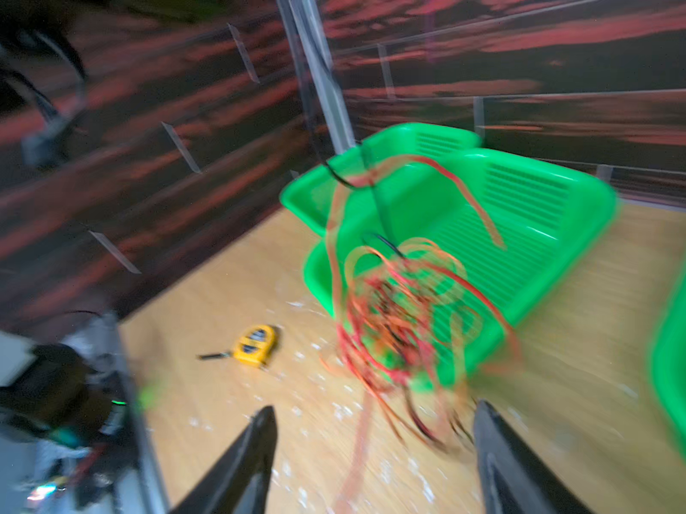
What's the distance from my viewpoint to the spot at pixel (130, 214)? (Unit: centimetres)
around 67.3 centimetres
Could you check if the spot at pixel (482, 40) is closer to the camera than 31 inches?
yes
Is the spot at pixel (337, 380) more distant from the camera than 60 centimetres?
no
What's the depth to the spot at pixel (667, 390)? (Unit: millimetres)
around 181 millimetres
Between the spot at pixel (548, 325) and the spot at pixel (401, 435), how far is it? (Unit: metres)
around 0.218 metres
